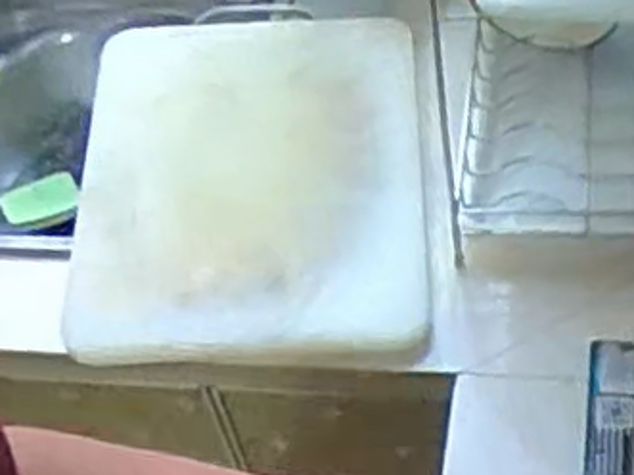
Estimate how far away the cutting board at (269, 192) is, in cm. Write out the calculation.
Edge pixels: (75, 217), (426, 217)
Physical size ≈ 27.9 cm
Size in pixels = 426 - 75 = 351 px
Focal length ≈ 1180 px
Distance from the camera = focal length · physical size / size in pixels = 1180 · 27.9 / 351 = 93.8 cm
